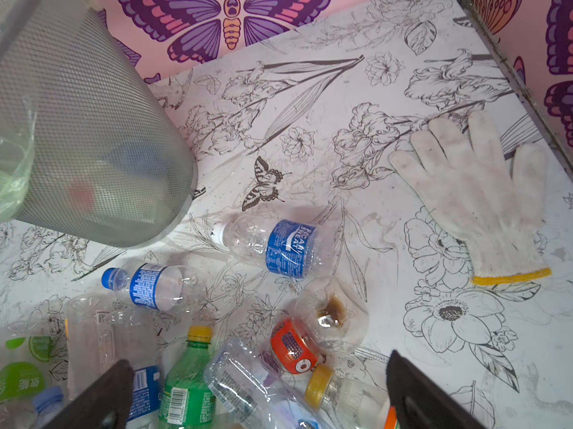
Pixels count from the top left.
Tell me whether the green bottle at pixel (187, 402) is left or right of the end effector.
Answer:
left
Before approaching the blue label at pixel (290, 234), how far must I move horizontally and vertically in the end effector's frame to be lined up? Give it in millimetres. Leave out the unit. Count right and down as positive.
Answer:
34, 56
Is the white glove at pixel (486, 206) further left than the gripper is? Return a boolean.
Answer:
False
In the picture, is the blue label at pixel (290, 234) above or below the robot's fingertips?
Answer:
Above
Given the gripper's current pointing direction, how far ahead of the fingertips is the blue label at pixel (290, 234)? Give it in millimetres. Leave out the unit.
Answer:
210
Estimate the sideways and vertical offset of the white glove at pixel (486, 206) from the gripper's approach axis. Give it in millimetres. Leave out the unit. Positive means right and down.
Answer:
271, 32
